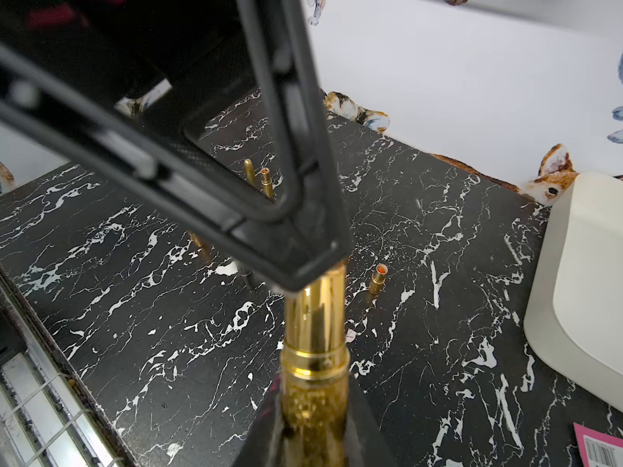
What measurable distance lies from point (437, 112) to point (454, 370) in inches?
18.75

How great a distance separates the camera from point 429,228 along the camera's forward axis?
477 millimetres

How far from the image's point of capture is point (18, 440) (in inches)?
11.92

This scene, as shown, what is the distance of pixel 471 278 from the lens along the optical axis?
1.373 ft

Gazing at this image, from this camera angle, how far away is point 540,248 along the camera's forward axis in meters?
0.451

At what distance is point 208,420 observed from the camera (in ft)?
1.025

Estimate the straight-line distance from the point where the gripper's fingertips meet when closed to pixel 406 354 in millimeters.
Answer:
306

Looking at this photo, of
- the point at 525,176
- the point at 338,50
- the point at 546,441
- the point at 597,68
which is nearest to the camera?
the point at 546,441

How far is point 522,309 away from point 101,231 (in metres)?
0.708

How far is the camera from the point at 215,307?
1.288 feet

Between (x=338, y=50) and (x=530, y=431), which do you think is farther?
(x=338, y=50)

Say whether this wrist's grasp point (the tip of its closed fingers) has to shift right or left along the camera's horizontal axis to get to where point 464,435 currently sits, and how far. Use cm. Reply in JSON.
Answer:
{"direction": "right", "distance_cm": 17.8}

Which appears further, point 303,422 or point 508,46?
point 508,46

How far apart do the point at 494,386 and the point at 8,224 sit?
81.9 centimetres

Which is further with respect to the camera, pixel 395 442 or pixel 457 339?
pixel 457 339

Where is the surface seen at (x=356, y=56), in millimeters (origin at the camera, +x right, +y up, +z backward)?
(103, 376, -598)

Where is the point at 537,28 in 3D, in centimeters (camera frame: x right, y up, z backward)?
(35.5, 30.0, -40.4)

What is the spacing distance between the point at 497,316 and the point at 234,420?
15.24 inches

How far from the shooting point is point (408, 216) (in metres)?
0.494

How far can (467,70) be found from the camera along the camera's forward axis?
19.20 inches

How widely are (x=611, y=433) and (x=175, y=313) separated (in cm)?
57.6

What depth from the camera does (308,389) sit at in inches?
2.50

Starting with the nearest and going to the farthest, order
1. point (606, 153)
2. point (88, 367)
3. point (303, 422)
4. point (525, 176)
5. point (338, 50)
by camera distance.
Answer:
point (303, 422) → point (88, 367) → point (606, 153) → point (525, 176) → point (338, 50)

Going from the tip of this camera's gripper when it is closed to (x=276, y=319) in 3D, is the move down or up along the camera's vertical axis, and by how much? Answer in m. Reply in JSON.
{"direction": "down", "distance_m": 0.065}

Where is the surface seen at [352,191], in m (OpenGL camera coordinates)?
(0.083, 0.079, -0.531)

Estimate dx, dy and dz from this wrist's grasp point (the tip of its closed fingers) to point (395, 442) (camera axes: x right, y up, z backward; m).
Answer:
(0.095, -0.175, -0.204)

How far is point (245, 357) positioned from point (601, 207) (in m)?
0.664
